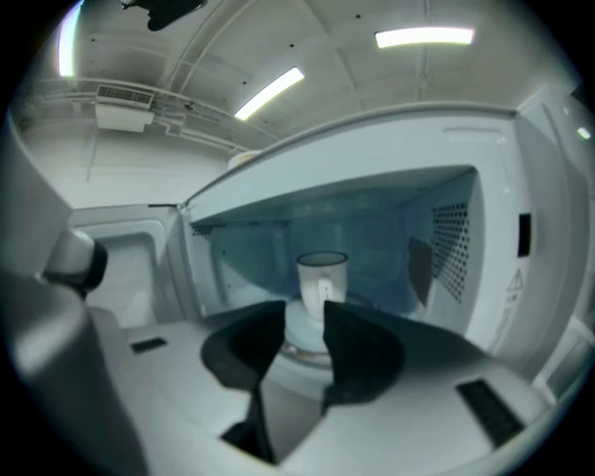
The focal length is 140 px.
Of the surface at (353,244) and the surface at (232,231), the lower depth value goes to the surface at (232,231).
The 3D distance between the surface at (408,257) and the surface at (311,148) comes to 0.235 m.
The surface at (408,257) sits 0.200 m from the camera.
